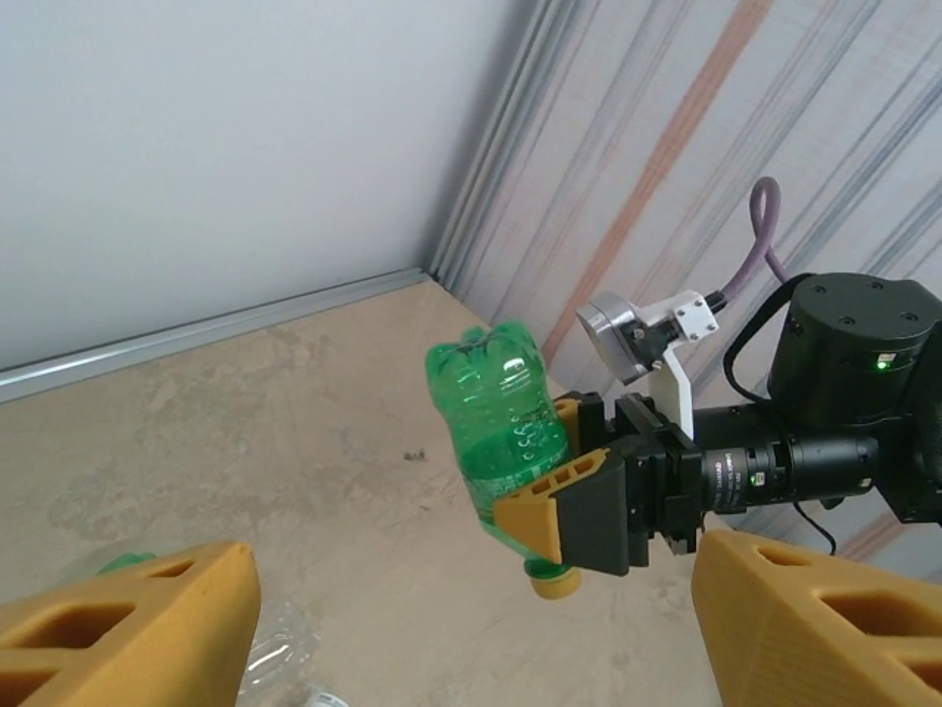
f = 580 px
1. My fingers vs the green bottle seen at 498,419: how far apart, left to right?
1.5 cm right
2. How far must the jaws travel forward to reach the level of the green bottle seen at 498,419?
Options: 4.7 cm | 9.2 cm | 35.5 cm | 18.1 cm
18.1 cm
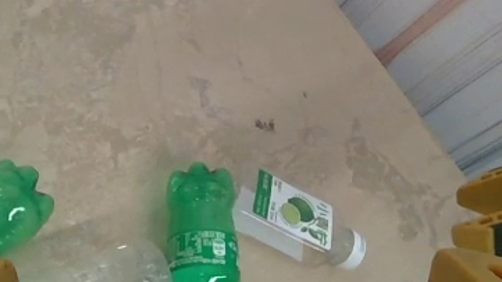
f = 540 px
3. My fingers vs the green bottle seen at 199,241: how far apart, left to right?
1.5 cm left
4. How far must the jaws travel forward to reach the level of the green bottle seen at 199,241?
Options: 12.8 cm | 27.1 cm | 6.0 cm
27.1 cm
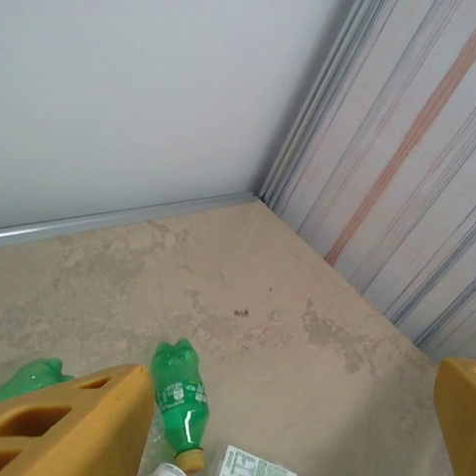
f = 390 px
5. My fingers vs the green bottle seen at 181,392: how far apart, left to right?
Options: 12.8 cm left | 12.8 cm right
12.8 cm left
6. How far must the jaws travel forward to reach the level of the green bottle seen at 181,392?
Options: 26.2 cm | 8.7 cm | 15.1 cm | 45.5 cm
26.2 cm
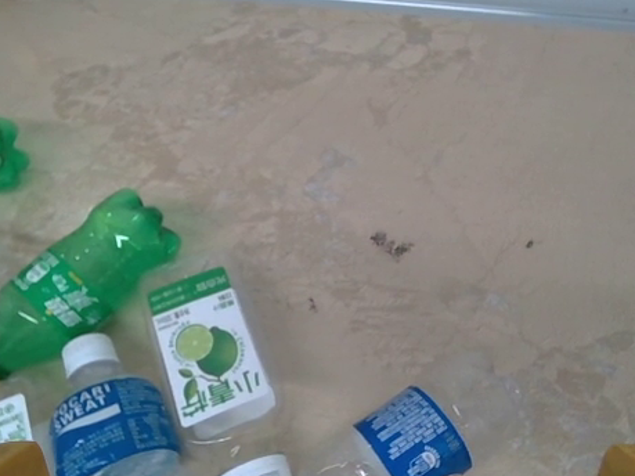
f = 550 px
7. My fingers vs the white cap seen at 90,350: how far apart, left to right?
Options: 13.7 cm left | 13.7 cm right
13.7 cm left
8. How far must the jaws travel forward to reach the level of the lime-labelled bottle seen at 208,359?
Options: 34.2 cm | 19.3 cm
19.3 cm
